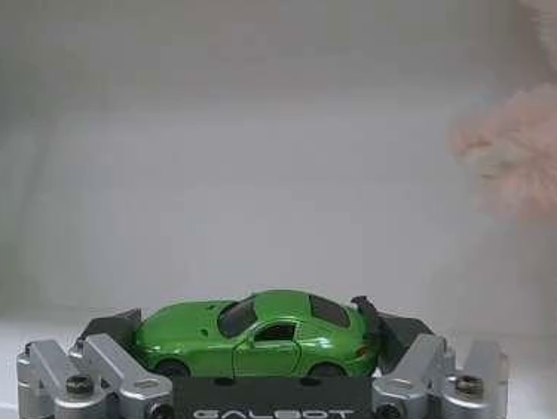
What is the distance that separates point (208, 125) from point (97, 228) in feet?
0.428

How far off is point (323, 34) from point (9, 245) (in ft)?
1.084

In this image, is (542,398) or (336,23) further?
(336,23)

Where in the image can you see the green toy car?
(257, 339)

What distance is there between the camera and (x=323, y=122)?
0.419 m

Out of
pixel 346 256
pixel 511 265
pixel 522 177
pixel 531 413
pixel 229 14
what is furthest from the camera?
pixel 229 14

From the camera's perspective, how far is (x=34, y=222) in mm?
499

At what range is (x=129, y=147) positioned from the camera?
1.539 feet

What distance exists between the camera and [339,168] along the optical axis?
0.414 meters

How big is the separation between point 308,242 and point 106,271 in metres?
0.174

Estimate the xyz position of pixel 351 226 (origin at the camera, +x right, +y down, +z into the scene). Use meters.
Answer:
(0.050, 0.012, 0.410)

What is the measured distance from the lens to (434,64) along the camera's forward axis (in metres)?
0.396

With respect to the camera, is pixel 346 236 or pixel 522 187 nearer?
pixel 522 187

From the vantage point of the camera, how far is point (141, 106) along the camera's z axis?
0.468 m

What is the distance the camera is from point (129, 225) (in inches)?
18.38

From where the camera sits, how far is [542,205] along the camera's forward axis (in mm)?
260

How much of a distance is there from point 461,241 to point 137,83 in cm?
27.7

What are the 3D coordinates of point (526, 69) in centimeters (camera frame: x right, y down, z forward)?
(15.6, -8.9, 37.8)
